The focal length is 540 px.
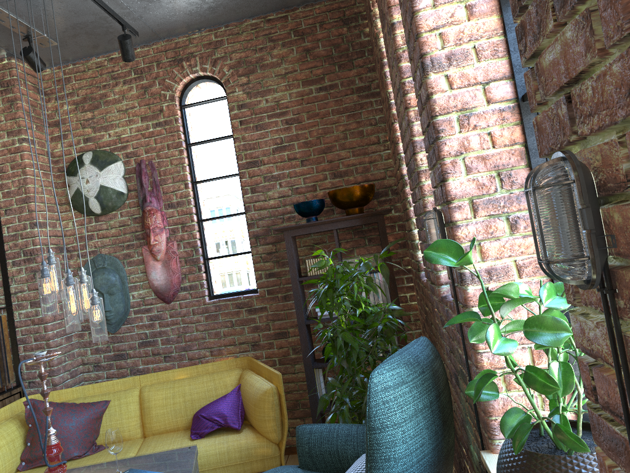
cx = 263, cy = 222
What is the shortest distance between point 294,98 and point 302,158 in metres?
0.46

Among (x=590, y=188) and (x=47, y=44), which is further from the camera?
(x=47, y=44)

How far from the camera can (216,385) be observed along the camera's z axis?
3.92 m

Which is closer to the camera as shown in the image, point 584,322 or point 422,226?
point 584,322

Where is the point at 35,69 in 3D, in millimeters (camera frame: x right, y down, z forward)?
(-1526, -1022, 3620)

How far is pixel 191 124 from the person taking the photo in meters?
4.39

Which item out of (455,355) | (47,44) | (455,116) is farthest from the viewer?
(47,44)

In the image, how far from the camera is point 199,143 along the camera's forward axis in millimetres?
4358

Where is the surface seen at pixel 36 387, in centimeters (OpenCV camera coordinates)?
(-170, 123, 406)

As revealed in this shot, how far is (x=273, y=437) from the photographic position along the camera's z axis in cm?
334

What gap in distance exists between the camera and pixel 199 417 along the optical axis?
360 centimetres

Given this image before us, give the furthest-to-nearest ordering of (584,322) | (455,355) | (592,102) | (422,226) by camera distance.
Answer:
(422,226) > (455,355) > (584,322) > (592,102)

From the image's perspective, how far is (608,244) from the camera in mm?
572

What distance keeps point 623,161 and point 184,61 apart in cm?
407

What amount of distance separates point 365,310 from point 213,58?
2.32 meters

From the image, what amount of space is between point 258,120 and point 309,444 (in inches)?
96.6

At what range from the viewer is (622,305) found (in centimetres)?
56

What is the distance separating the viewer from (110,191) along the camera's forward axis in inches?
167

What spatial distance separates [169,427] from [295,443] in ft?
3.10

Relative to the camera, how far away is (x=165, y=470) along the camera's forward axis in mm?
2748

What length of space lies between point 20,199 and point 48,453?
2.15 meters

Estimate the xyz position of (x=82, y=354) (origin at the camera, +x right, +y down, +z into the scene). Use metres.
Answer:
(-1.46, 1.07, 4.38)
